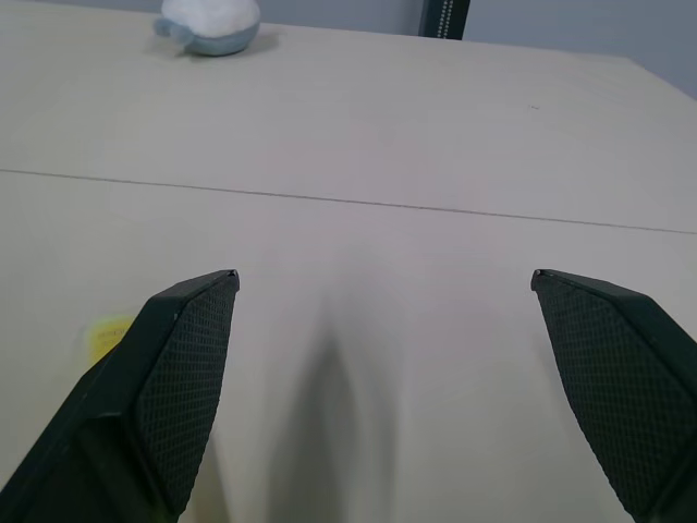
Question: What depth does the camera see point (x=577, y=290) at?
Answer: 85 mm.

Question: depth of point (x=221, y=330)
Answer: 92 mm.

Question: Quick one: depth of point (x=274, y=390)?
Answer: 146 mm.

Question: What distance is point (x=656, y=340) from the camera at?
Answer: 65 mm.

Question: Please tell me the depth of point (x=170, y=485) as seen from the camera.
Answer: 65 mm.

